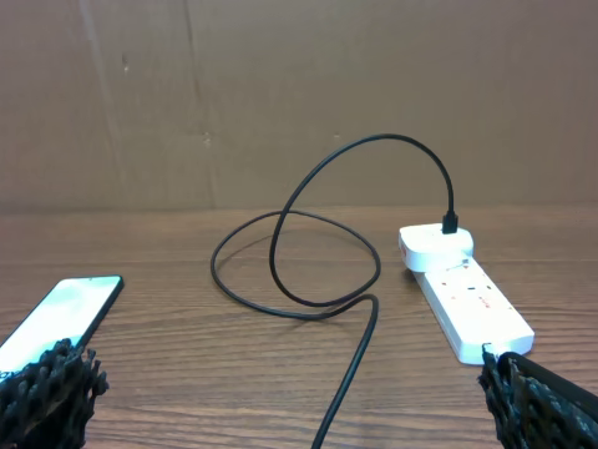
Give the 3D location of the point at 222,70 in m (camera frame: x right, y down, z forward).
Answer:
(-0.106, -0.212, 0.555)

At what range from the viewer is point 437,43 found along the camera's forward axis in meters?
0.524

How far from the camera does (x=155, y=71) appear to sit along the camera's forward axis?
22.11 inches

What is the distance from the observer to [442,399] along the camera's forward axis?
0.986ft

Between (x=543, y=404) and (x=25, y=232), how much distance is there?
70.0 centimetres

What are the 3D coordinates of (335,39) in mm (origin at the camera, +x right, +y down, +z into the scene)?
(48, -243, 529)

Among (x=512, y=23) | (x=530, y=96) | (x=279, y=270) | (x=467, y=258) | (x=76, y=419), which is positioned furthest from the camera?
(x=530, y=96)

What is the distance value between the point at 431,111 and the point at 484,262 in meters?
0.224

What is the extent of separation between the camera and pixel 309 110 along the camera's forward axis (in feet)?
1.879

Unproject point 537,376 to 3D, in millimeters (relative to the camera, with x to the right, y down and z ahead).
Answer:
(48, 30, 80)

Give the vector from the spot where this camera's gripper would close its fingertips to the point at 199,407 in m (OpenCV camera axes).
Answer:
(-0.074, 0.104, 0.210)

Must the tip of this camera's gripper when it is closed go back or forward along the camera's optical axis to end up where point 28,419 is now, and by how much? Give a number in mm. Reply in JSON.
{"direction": "back", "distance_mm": 25}

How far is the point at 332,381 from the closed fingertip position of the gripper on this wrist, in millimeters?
246

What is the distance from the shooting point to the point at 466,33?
0.515 meters

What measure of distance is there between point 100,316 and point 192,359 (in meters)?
0.120

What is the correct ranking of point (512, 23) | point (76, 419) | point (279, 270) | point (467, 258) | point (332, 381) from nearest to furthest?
point (76, 419)
point (332, 381)
point (467, 258)
point (279, 270)
point (512, 23)

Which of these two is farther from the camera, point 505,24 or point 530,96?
point 530,96

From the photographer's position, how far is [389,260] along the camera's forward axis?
48.5 cm

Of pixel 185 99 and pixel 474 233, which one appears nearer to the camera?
pixel 474 233

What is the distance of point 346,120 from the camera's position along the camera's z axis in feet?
1.889

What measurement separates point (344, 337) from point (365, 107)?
0.336m

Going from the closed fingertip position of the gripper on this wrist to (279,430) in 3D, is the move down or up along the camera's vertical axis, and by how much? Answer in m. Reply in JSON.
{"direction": "down", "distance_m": 0.111}

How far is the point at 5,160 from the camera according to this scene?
63.9 cm

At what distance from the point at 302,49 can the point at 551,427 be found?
0.537 m

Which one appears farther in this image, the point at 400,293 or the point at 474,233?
the point at 474,233

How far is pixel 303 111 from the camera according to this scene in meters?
0.574

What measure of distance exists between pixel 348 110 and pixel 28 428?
549 millimetres
